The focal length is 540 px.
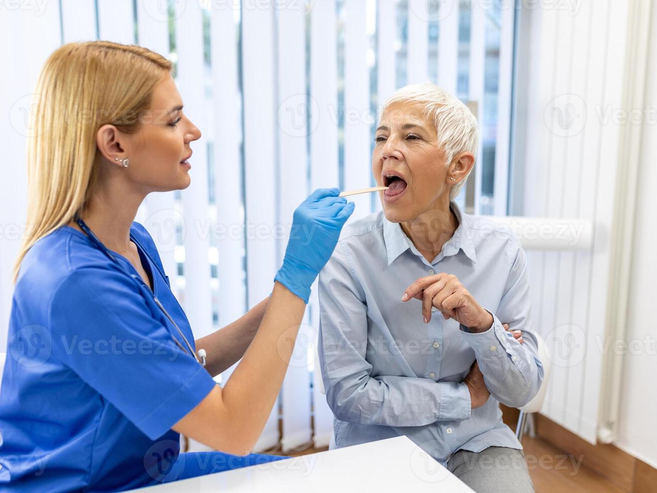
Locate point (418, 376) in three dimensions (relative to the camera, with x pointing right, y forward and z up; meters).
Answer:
(0.22, 1.31, -0.31)

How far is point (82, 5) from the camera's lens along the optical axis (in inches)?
72.1

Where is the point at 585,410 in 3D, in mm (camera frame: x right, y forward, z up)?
(965, 2039, -615)

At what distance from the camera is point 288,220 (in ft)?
6.98

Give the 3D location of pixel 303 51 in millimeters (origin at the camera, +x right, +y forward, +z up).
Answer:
(-93, 2018, 721)

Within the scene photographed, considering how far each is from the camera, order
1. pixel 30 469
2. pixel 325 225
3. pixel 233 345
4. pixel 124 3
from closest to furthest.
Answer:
pixel 30 469
pixel 325 225
pixel 233 345
pixel 124 3

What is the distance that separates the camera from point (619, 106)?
1.83 metres

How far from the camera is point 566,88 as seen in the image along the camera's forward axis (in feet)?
6.82

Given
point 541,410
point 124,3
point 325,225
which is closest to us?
point 325,225

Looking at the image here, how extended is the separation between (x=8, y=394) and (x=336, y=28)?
5.41 ft

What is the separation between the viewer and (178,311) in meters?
1.19

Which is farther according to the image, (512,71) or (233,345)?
(512,71)

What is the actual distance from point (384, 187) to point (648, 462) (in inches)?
56.4

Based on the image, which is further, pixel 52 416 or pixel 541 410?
pixel 541 410

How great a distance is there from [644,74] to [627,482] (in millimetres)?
1439

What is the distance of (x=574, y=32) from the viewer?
6.66 ft

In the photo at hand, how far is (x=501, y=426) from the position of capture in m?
1.34

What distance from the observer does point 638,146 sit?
184 centimetres

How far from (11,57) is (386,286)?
1455 mm

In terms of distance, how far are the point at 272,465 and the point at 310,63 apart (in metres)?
1.56

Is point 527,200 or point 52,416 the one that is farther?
point 527,200

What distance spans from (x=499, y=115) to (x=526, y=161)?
234 mm

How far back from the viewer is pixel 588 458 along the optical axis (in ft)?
7.02
